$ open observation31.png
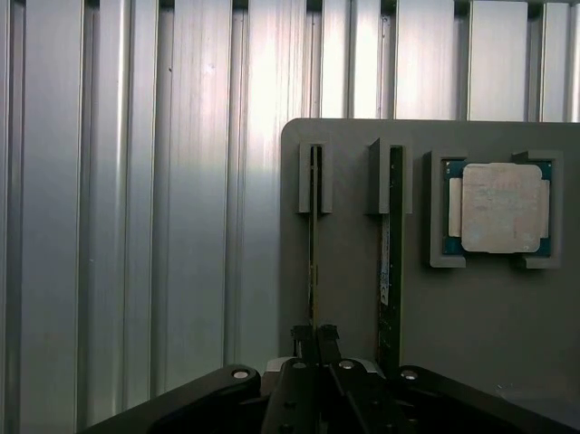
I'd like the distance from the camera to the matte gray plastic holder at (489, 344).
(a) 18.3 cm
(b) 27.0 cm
(a) 18.3 cm

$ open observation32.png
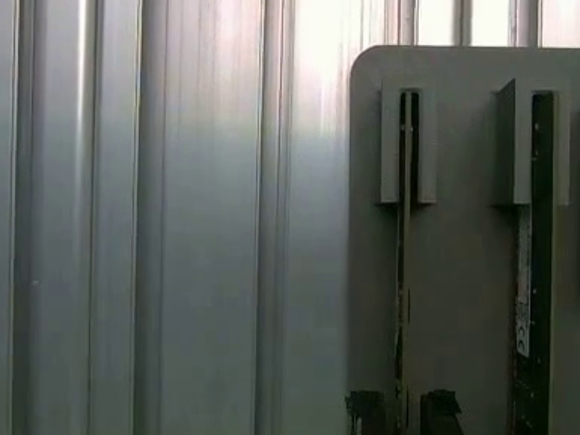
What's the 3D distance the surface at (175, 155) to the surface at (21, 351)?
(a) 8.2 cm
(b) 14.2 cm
(a) 8.2 cm

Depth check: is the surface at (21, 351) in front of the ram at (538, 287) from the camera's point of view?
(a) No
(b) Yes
(a) No

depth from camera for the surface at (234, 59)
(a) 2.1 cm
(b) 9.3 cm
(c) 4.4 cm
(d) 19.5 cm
(d) 19.5 cm

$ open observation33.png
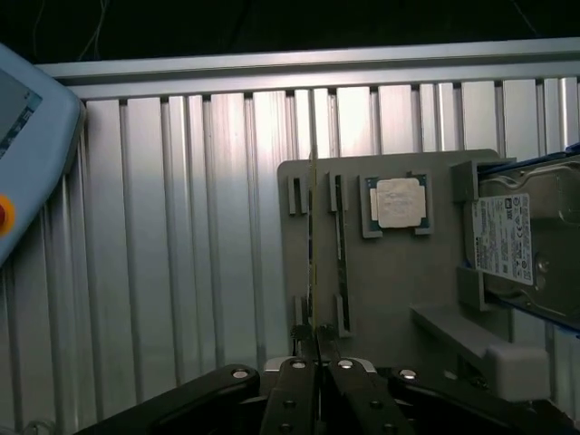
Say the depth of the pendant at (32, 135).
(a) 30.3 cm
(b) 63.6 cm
(a) 30.3 cm

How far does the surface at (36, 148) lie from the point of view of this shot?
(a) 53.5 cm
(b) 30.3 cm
(b) 30.3 cm

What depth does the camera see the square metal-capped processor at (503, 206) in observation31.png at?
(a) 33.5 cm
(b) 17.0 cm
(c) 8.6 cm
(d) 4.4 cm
(b) 17.0 cm

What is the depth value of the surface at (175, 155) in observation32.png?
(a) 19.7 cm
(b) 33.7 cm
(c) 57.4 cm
(a) 19.7 cm

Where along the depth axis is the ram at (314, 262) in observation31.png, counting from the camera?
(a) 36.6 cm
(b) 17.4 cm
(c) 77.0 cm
(b) 17.4 cm

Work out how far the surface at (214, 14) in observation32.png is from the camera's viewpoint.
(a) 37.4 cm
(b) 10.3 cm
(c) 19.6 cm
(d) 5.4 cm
(c) 19.6 cm

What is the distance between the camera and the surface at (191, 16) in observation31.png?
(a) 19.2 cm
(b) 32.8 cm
(a) 19.2 cm

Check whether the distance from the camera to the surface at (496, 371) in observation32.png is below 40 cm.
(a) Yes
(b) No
(a) Yes

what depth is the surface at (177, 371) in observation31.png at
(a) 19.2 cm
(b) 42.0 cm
(a) 19.2 cm

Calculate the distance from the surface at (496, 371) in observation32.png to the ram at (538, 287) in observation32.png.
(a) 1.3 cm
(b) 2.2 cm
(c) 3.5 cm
(c) 3.5 cm

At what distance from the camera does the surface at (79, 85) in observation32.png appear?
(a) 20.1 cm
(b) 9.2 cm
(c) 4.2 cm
(a) 20.1 cm

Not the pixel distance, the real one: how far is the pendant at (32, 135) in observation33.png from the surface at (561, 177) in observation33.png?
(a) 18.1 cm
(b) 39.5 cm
(b) 39.5 cm

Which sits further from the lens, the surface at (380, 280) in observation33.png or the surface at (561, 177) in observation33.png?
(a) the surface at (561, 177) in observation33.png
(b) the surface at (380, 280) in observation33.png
(b) the surface at (380, 280) in observation33.png

